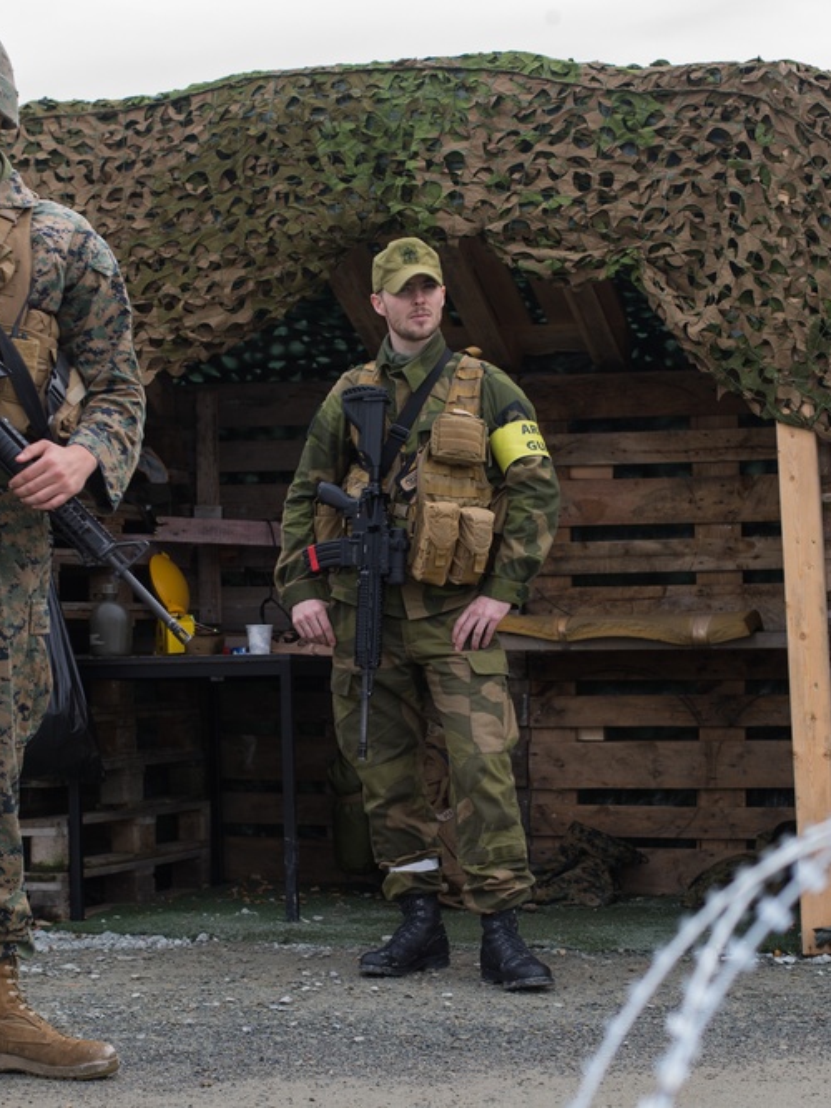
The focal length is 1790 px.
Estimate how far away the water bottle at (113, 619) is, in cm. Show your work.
Opposite edges: (108, 572), (108, 656)
True size ≈ 30.5 cm
Size in pixels = 656 - 572 = 84 px
Depth = focal length * true size / size in pixels = 1790 * 30.5 / 84 = 649.9 cm
